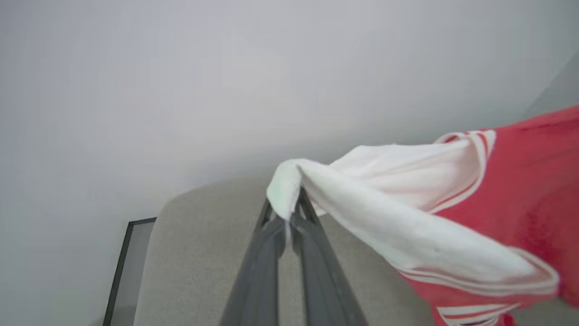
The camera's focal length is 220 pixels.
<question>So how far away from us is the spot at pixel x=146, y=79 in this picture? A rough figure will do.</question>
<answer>about 42 centimetres</answer>
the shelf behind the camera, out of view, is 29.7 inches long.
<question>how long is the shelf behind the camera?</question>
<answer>it's 29.7 inches long.</answer>
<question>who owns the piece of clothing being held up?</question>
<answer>can't tell from the photo</answer>
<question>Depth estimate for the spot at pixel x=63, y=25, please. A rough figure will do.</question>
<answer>about 35 centimetres</answer>
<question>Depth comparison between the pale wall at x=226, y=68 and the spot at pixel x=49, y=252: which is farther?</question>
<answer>the spot at pixel x=49, y=252</answer>
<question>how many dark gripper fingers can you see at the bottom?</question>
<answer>two fingers</answer>
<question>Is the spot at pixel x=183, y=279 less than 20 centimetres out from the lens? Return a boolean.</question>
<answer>false</answer>
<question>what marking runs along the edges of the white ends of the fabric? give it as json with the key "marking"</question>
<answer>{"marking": "stripes"}</answer>
